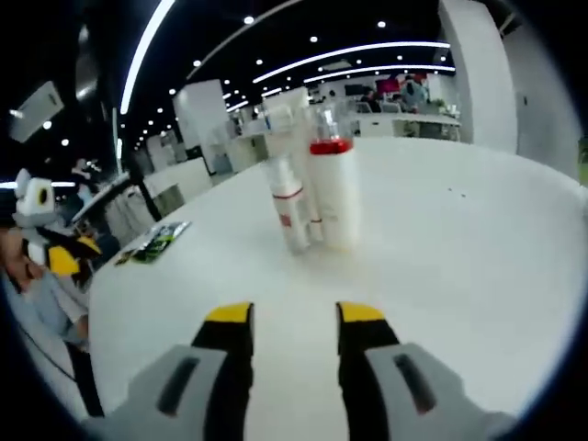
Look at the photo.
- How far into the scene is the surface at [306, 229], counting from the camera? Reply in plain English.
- The distance between the lens and the surface at [306, 229] is 8.9 inches.
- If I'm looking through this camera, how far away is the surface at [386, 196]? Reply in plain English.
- By my estimate, the surface at [386, 196] is 12.3 inches from the camera.
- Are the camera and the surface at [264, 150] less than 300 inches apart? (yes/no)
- yes
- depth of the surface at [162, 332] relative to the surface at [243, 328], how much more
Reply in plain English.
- The offset in depth of the surface at [162, 332] relative to the surface at [243, 328] is 3.2 inches.
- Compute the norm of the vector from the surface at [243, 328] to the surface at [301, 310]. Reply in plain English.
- The straight-line distance between the surface at [243, 328] and the surface at [301, 310] is 3.9 inches.
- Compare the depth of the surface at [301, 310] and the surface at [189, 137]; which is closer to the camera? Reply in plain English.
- The nearer to the camera, of the surface at [301, 310] and the surface at [189, 137], is the surface at [301, 310].
